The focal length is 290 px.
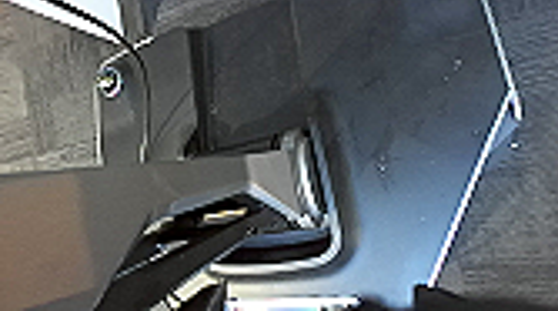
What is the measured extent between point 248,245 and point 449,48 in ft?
1.286

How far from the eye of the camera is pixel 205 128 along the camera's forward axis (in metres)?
0.494

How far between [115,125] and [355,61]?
445mm

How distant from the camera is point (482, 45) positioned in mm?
356

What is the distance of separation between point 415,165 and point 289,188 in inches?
6.79

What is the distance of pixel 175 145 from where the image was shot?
49.3cm

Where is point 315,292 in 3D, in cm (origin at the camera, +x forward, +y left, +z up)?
(39.2, -4.9, -18.4)

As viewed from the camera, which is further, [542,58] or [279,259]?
[542,58]

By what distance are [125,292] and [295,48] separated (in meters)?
0.424

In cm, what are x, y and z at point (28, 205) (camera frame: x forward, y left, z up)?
(9.8, 8.6, -1.7)

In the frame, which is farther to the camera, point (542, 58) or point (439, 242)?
point (542, 58)

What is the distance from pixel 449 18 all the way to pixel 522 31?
260 mm

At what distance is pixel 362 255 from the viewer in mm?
377

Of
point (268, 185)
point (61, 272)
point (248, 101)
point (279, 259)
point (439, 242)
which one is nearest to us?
point (61, 272)

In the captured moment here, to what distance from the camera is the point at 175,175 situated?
0.549 ft

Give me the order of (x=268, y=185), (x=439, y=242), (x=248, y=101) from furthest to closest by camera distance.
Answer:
(x=248, y=101) → (x=439, y=242) → (x=268, y=185)

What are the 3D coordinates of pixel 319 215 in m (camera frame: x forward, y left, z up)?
(0.353, -0.048, -0.073)

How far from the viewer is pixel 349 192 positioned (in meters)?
0.390

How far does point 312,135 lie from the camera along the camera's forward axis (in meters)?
0.376

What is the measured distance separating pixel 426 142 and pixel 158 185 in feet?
1.076

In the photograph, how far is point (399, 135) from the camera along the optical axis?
1.238ft

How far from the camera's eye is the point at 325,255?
0.373 m

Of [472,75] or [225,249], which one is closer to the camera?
[225,249]
